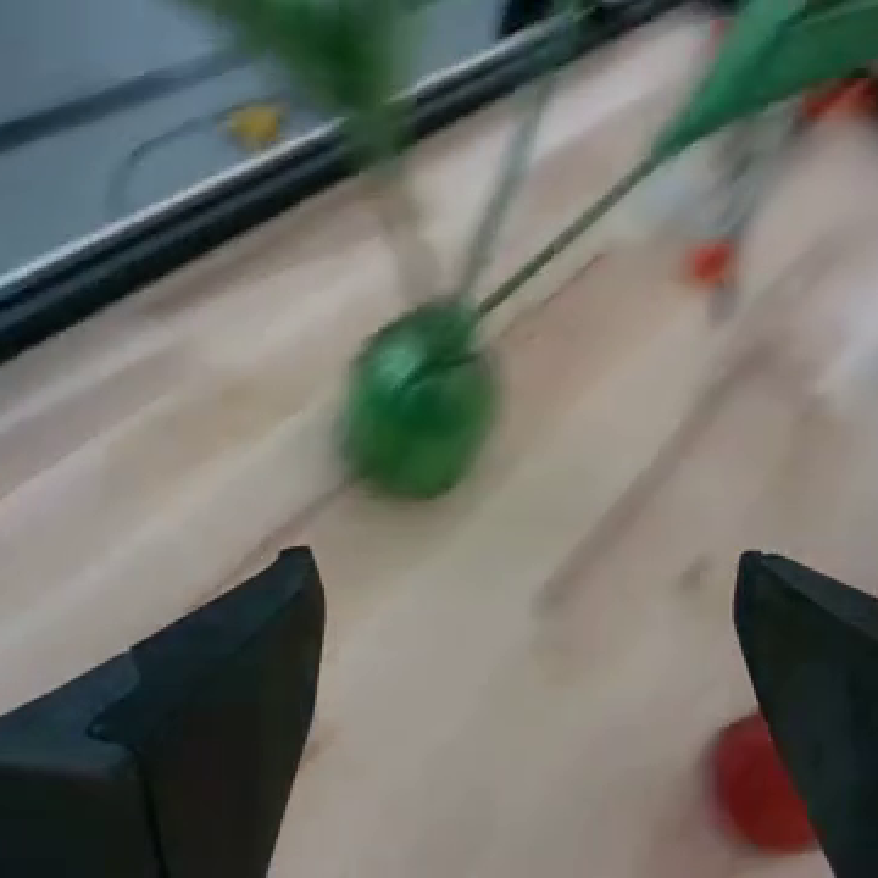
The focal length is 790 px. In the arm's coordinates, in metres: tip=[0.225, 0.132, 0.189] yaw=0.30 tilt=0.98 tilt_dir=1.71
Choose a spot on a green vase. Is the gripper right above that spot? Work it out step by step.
Green vase: at (420, 379)
Going straight down, the gripper lands at: (354, 829)
Offset right in the picture ~ 0.004 m
Offset up in the picture ~ 0.149 m
Picture right, in the arm's axes = (cos(yaw), sin(yaw)) = (cos(0.30), sin(0.30)) = (0.955, 0.296)
Picture up, in the arm's axes = (-sin(yaw), cos(yaw)) = (-0.296, 0.955)
Move = offset right * picture right + offset up * picture up = 0.004 * (0.955, 0.296) + 0.149 * (-0.296, 0.955) = (-0.040, 0.143) m
Goal = tip + move = (0.225, 0.132) + (-0.040, 0.143) = (0.185, 0.275) m
Distance to move = sqrt((-0.040)**2 + 0.143**2) = 0.148 m
Lined up (within 0.02 m)? 0.148 >= 0.02, so no
